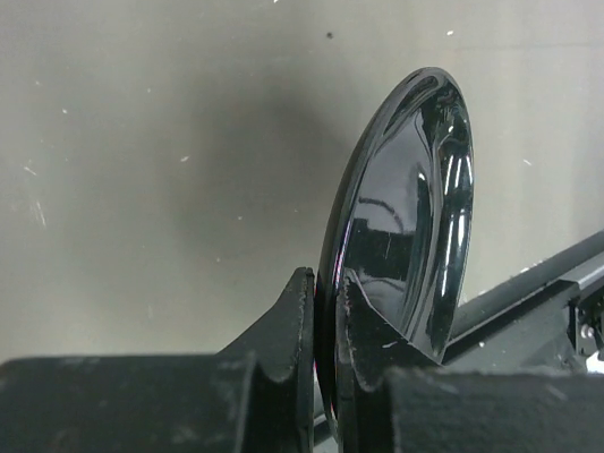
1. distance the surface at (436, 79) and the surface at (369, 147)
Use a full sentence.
A straight line from the surface at (436, 79) to the surface at (369, 147) would be 0.058 m long.
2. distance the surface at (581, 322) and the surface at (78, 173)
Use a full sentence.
A straight line from the surface at (581, 322) to the surface at (78, 173) would be 0.446 m long.
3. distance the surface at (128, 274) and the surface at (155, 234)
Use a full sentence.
A straight line from the surface at (128, 274) to the surface at (155, 234) would be 0.021 m long.
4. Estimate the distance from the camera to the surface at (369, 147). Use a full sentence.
Seen from the camera, the surface at (369, 147) lies at a depth of 0.129 m.
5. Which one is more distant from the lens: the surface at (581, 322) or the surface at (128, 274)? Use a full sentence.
In terms of distance to the camera, between the surface at (581, 322) and the surface at (128, 274) the larger belongs to the surface at (581, 322).
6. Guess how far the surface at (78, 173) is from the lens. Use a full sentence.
The surface at (78, 173) lies at roughly 0.182 m from the camera.
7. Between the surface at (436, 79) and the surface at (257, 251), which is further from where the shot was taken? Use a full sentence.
Seen from the camera, of the surface at (257, 251) and the surface at (436, 79) the further one is the surface at (257, 251).
